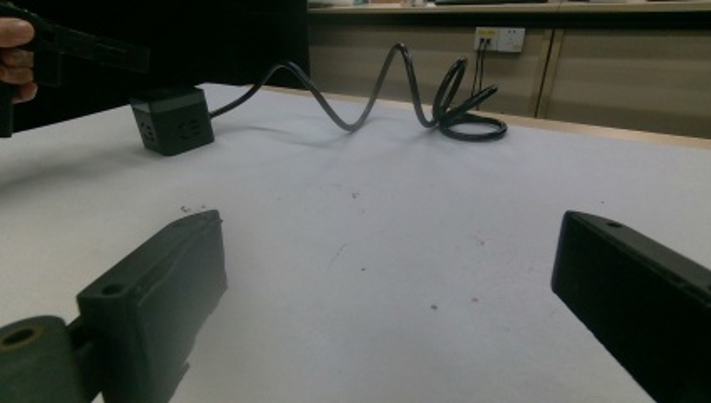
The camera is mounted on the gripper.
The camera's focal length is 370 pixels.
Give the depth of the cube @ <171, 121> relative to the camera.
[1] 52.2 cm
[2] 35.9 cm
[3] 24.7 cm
[2]
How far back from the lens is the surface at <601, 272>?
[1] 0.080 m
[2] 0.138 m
[1]
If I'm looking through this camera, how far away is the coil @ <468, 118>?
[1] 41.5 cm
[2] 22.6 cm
[1]
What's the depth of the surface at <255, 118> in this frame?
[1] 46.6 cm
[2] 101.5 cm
[1]
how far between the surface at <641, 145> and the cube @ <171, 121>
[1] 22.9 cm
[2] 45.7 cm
[2]
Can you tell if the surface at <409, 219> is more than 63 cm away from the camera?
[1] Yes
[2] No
[2]
